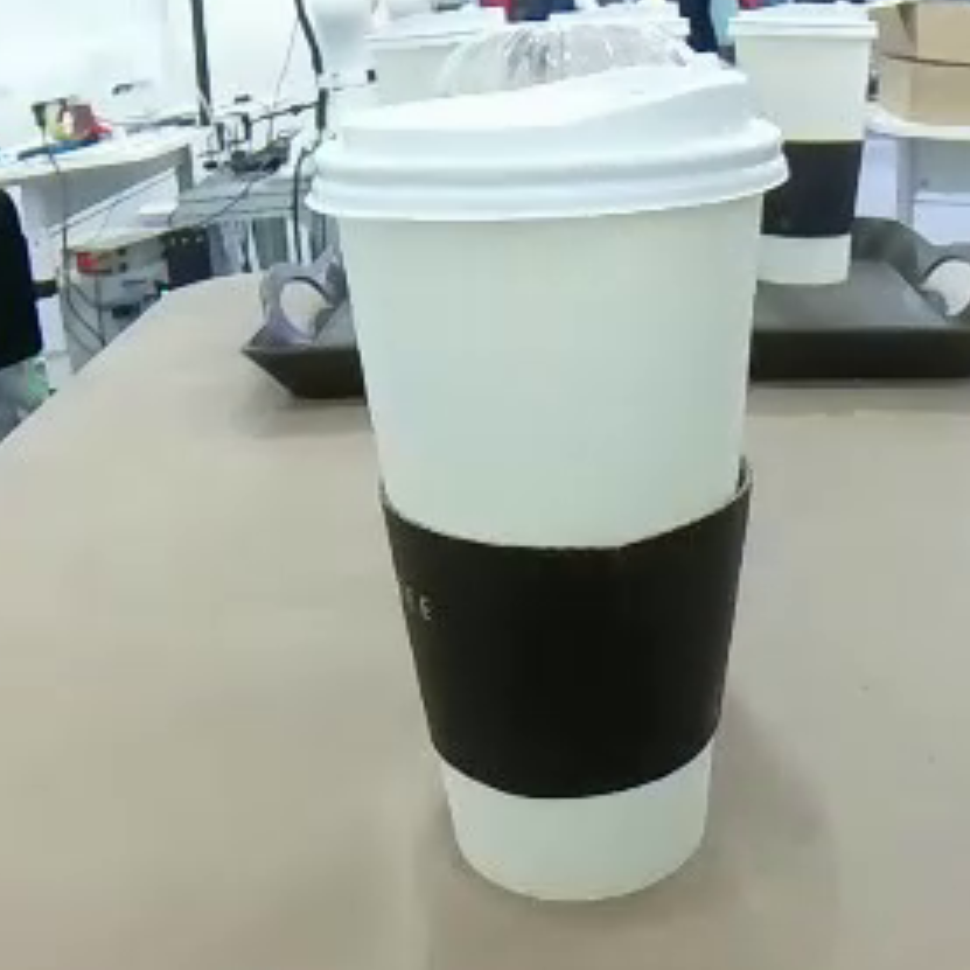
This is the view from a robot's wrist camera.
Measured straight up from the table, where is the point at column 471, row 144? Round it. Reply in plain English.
It's 16 centimeters up.
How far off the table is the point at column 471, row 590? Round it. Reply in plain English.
It's 8 centimeters up.
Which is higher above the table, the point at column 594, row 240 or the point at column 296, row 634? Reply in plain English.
It's the point at column 594, row 240.
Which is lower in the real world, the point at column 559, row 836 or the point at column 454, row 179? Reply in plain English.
The point at column 559, row 836 is lower.
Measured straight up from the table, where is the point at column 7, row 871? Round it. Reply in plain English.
It's 0 centimeters up.
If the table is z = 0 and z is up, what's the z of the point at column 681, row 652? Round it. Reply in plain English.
Its height is 6 centimeters.
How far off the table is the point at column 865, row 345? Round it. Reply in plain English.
It's 2 centimeters up.
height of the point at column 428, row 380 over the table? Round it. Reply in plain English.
It's 12 centimeters up.
